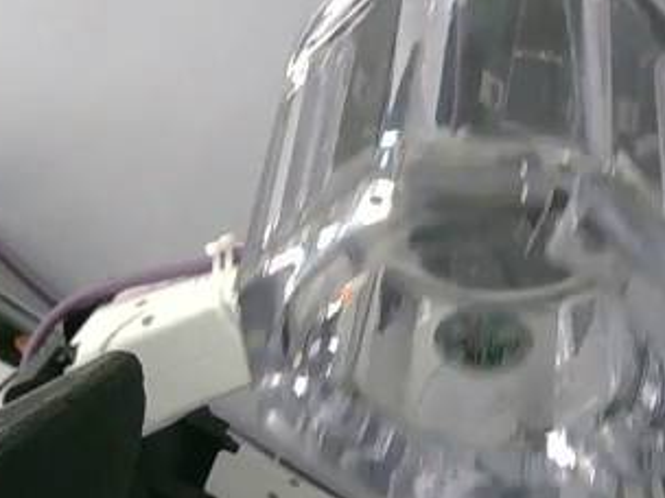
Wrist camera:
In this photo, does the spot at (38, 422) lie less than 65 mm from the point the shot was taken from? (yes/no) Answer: no
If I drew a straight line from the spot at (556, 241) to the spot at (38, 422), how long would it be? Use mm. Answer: roughly 68 mm
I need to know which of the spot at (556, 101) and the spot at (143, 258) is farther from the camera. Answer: the spot at (143, 258)
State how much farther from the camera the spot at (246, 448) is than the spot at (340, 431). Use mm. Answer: roughly 358 mm
